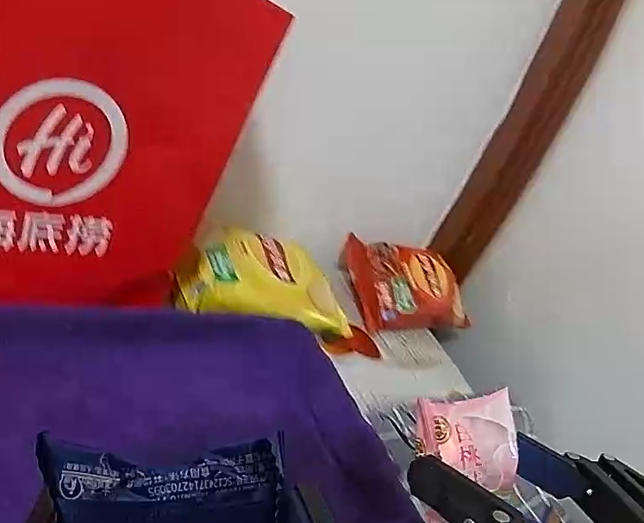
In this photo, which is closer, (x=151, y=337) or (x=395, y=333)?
(x=151, y=337)

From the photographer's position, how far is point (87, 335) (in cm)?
35.1

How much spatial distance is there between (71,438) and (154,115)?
0.209 metres

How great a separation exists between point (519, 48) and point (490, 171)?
18.1 centimetres

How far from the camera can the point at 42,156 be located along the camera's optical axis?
0.923 ft

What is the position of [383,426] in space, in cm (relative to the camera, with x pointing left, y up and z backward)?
(-5.8, -14.3, -45.7)

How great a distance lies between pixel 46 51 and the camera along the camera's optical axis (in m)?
0.244

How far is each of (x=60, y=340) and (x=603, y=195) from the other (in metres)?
0.652

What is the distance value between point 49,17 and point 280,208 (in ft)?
1.257

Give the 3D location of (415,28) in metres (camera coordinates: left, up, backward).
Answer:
(-0.116, 0.258, -0.548)

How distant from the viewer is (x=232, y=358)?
421 mm

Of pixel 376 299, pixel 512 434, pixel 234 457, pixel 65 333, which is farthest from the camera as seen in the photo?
pixel 376 299

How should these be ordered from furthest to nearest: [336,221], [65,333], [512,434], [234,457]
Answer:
[336,221]
[65,333]
[512,434]
[234,457]

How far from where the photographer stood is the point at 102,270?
0.351 m

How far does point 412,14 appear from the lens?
532 millimetres

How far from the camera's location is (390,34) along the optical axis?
0.537 meters

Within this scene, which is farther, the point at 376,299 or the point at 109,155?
the point at 376,299

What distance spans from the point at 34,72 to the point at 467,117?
0.558 metres

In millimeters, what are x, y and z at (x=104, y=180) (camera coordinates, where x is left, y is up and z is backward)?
(134, 55, -315)

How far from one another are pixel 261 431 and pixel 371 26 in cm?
41.0

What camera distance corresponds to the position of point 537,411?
26.64 inches

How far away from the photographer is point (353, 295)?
65.0 cm

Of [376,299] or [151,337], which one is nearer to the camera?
[151,337]
